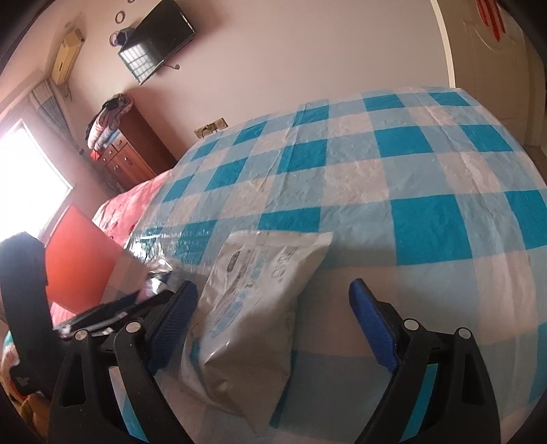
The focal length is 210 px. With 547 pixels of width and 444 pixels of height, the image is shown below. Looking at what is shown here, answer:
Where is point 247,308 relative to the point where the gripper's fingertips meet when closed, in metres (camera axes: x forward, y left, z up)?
(-0.020, 0.017, -0.009)

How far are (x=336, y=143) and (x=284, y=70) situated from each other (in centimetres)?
119.8

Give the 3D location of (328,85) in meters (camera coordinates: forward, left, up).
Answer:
(1.058, -0.324, 0.863)

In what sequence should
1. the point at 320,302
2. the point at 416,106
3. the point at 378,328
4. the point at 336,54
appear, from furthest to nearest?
the point at 336,54 → the point at 416,106 → the point at 320,302 → the point at 378,328

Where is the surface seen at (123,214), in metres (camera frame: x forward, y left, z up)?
(0.751, 0.671, 0.051)

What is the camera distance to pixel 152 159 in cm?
173.6

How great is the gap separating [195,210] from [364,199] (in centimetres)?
20.5

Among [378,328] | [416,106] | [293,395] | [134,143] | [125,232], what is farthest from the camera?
[134,143]

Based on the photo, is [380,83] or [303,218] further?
[380,83]

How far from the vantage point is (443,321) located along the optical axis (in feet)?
0.268

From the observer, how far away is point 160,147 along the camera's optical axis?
180.6cm

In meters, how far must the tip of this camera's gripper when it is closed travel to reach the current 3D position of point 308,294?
0.023

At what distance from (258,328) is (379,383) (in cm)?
7.5

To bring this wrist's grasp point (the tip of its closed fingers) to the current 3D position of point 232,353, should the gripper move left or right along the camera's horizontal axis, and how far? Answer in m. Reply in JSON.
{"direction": "left", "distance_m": 0.023}

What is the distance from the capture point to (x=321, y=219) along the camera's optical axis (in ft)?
0.543

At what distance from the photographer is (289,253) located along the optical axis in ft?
0.427

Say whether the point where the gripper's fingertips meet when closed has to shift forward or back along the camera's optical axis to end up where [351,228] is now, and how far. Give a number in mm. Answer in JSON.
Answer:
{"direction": "forward", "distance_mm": 19}

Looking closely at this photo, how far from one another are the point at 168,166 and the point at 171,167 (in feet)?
0.119

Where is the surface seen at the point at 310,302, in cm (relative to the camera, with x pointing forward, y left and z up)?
(12.9, -2.3, -4.9)

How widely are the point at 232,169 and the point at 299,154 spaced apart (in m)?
0.099

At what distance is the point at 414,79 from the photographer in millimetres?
807

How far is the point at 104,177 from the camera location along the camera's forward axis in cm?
202.4

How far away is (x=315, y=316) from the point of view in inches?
4.80

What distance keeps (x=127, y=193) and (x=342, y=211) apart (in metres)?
1.171

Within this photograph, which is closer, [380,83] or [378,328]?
[378,328]

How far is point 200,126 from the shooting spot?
61.84 inches
